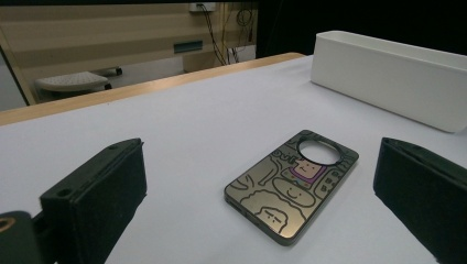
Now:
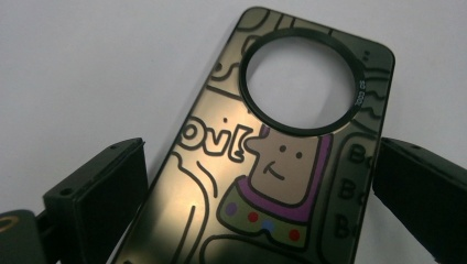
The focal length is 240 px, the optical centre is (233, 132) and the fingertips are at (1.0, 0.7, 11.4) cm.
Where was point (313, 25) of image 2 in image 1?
[328, 139]
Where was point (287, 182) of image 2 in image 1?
[306, 172]
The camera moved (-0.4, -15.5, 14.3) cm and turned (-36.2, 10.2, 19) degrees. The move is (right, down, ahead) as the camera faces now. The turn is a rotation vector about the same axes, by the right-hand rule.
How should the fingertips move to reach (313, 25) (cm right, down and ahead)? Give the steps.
Match in image 1: (328, 139)
Lens distortion: small
With the camera's turn undone = (328, 139) rotated by (36.2, -10.2, -19) degrees = (266, -59)
Shift in y = -59 - 25 = -84 px
Pixels from centre = -59 - 132 = -191 px
Depth = (focal length * move down - pixels from centre * move ahead) / shift = (240 * (-15.5) - (-191) * 14.3) / (-84) = (-3720 - (-2731.3)) / (-84) = -988.7 / (-84) = 11.8 cm
Right of the camera = (x - centre x) * depth / focal length = (313 - 233) * 11.8 / 240 = 3.9 cm
Down from the camera = (y - centre y) * depth / focal length = (25 - 132) * 11.8 / 240 = -5.3 cm
Offset = (right, down, depth) - fingertips = (3.9, -5.3, 11.8) - (1.0, 0.7, 11.4) = (2.9, -6.0, 0.4) cm
Between the fingers? no
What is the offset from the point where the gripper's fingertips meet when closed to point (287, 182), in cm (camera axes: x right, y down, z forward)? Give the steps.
Match in image 1: (306, 172)
Lens distortion: small
With the camera's turn undone = (306, 172) rotated by (36.2, -10.2, -19) degrees = (249, -7)
Shift in y = -7 - 182 = -189 px
Pixels from centre = -7 - 132 = -139 px
Depth = (focal length * move down - pixels from centre * move ahead) / shift = (240 * (-15.5) - (-139) * 14.3) / (-189) = (-3720 - (-1987.7)) / (-189) = -1732.3 / (-189) = 9.2 cm
Right of the camera = (x - centre x) * depth / focal length = (287 - 233) * 9.2 / 240 = 2.1 cm
Down from the camera = (y - centre y) * depth / focal length = (182 - 132) * 9.2 / 240 = 1.9 cm
Offset = (right, down, depth) - fingertips = (2.1, 1.9, 9.2) - (1.0, 0.7, 11.4) = (1.1, 1.2, -2.2) cm
Between the fingers? yes
